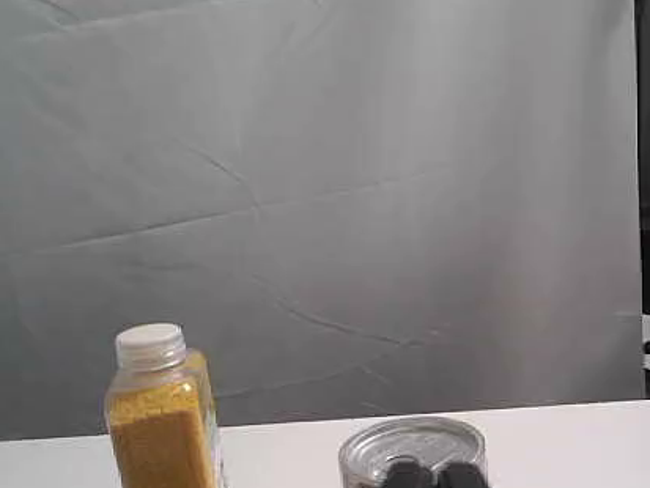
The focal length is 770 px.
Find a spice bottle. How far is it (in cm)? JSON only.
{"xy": [167, 458], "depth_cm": 48.5}
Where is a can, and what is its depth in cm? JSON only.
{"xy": [395, 444], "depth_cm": 40.5}
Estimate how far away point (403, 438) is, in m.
0.411
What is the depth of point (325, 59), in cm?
95.0
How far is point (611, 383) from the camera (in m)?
0.991
